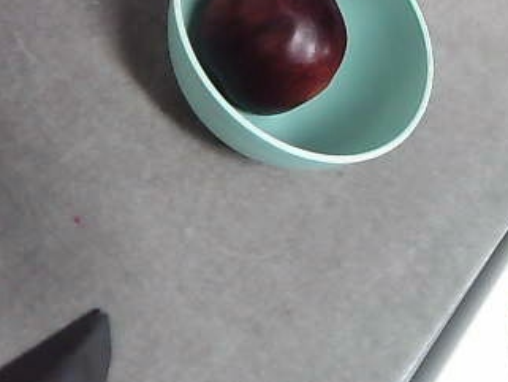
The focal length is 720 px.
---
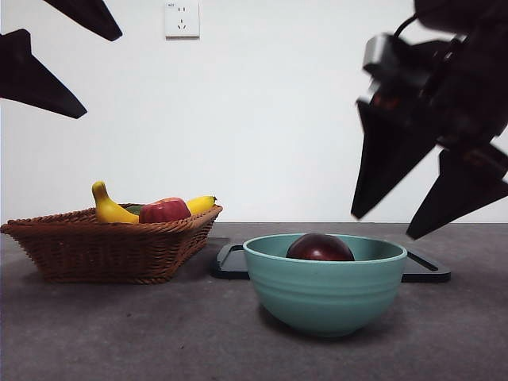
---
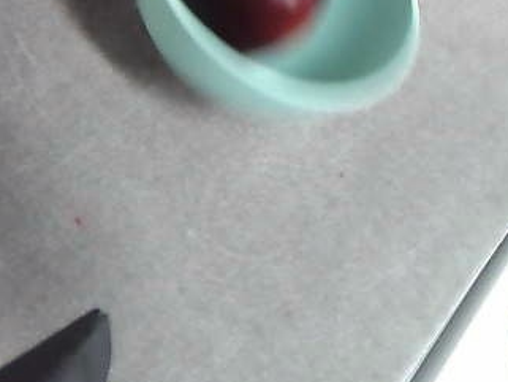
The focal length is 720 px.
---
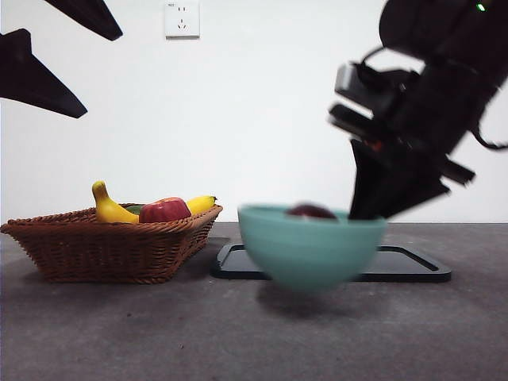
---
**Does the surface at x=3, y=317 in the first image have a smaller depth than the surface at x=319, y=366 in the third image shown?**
Yes.

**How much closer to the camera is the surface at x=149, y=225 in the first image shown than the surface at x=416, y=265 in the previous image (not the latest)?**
4.7 centimeters.

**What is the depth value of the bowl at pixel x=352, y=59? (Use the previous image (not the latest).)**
33.2 centimeters.

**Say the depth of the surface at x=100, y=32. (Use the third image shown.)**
31.7 centimeters.

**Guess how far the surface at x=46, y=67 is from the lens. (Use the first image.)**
30.2 centimeters.

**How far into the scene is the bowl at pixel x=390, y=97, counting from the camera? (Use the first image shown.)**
32.9 centimeters.

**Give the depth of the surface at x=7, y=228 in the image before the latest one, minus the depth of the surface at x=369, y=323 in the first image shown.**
-4.9 centimeters.

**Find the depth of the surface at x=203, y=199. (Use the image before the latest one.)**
31.2 centimeters.

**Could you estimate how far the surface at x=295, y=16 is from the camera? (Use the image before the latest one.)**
29.2 centimeters.

